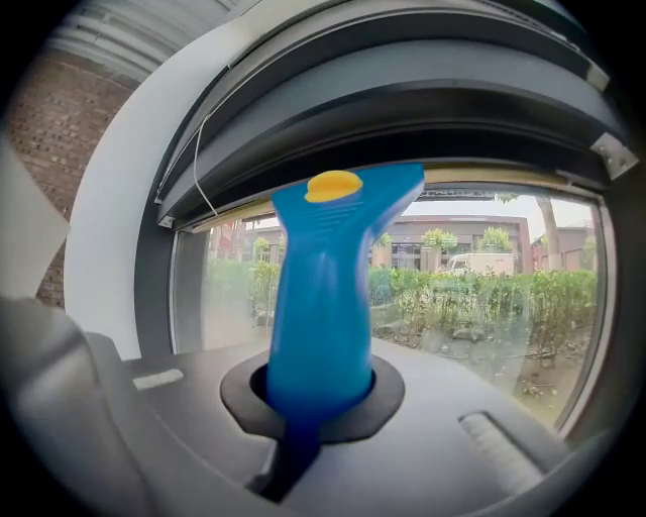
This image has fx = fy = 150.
Prompt: Find out if the handle at (326,302) is farther than 7 centimetres from the camera
Response: No

Prompt: Find out if the surface at (232,195) is farther than 10 centimetres from the camera
Response: Yes

Prompt: Find out if the surface at (425,161) is farther than 14 centimetres from the camera
Response: No

Prompt: Find out if the surface at (263,362) is farther than 10 centimetres from the camera
Response: No

Prompt: Find out if the surface at (228,174) is farther than 6.4 centimetres from the camera
Response: Yes

Prompt: Find out if the surface at (333,215) is farther than 3 centimetres from the camera
Response: Yes

Prompt: Checking: how far is the handle at (326,302) from the surface at (425,161)? Tell me briefly.
Response: Around 12.2 centimetres, point to point.

